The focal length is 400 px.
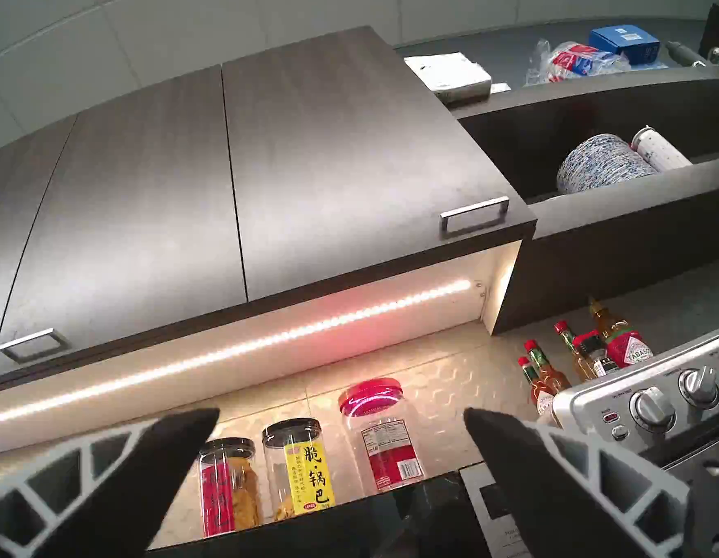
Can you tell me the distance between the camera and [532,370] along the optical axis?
0.660 m

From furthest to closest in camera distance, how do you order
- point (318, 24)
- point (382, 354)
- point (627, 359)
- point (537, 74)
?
1. point (318, 24)
2. point (537, 74)
3. point (382, 354)
4. point (627, 359)

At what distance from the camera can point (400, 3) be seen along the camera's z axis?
5.646ft

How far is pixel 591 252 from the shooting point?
28.34 inches

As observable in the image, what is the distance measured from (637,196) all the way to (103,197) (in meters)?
1.034

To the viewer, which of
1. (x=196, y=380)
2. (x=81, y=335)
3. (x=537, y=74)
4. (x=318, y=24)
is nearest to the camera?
(x=81, y=335)

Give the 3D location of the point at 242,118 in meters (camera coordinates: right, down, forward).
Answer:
(-0.260, -0.364, 0.883)

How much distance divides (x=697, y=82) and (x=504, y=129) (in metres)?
0.625

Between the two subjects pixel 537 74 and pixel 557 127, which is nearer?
pixel 557 127

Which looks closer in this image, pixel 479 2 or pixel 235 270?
pixel 235 270

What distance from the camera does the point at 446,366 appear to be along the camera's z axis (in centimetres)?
83.5

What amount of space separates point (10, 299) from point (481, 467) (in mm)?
817

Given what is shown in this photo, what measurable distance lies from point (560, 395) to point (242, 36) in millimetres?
1844

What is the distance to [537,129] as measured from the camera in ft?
3.092

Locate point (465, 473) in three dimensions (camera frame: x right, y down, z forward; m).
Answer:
(0.102, 0.180, 0.355)

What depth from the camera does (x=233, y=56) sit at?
1.698 m

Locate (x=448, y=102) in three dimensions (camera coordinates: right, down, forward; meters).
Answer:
(0.205, -0.403, 0.910)

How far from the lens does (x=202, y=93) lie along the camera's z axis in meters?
0.993

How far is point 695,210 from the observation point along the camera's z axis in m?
0.714

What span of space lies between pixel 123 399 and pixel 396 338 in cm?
57.0

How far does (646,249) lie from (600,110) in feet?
1.309

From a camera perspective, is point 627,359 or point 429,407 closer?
point 627,359

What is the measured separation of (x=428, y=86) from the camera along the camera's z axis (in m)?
0.883
